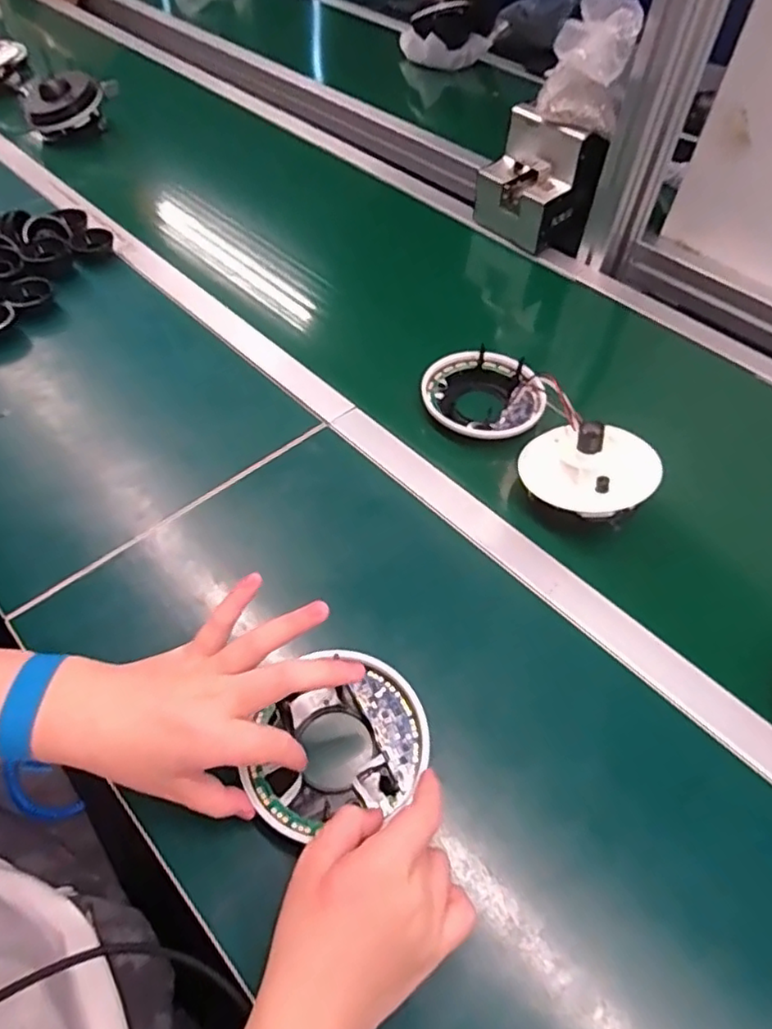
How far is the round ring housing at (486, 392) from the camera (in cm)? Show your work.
Opposite edges: (420, 395), (547, 395)
Actual size ≈ 14.2 cm
Apparent size = 547 - 420 = 127 px
Focal length ≈ 620 px
Depth = focal length × actual size / apparent size = 620 × 14.2 / 127 = 69.3 cm
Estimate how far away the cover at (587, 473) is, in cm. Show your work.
Opposite edges: (517, 471), (663, 471)
Actual size ≈ 13.6 cm
Apparent size = 663 - 517 = 146 px
Depth = focal length × actual size / apparent size = 620 × 13.6 / 146 = 57.8 cm
